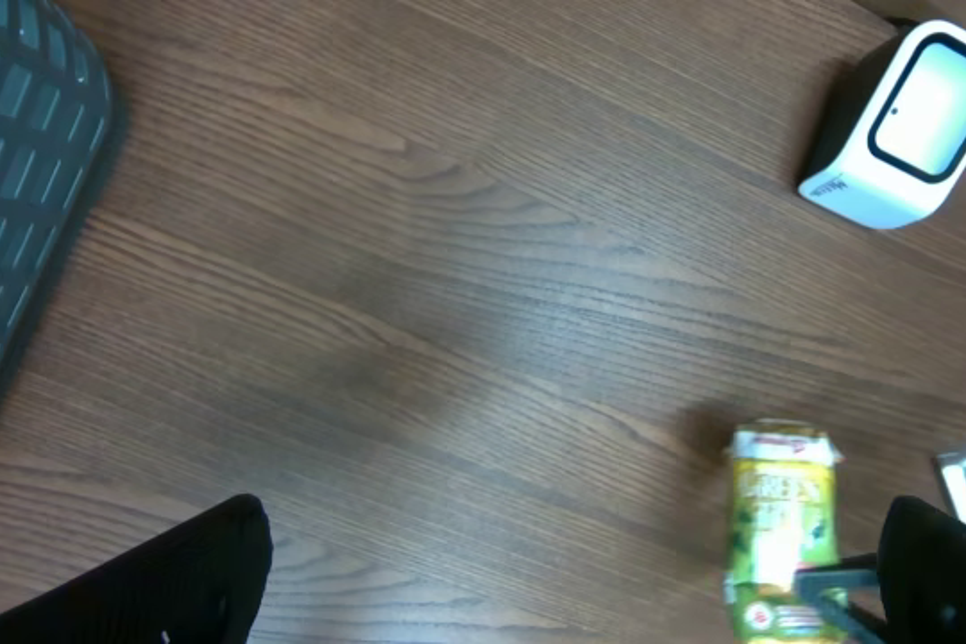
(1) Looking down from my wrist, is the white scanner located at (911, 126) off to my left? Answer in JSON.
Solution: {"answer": false}
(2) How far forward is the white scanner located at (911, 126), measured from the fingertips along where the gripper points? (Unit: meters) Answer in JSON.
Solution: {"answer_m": 0.344}
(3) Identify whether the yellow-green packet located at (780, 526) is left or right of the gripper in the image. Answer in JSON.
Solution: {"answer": "right"}
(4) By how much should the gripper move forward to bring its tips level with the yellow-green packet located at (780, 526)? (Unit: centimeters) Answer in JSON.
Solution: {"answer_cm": 18.1}
